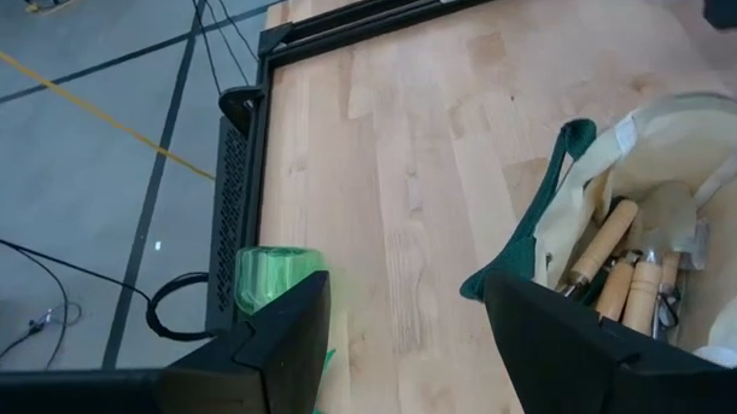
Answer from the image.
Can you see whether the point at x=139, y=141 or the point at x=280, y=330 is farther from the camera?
the point at x=139, y=141
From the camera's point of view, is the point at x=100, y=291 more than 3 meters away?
no
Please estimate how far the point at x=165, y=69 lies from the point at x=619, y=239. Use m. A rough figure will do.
about 2.7 meters
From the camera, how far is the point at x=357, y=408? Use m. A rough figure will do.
about 0.4 meters
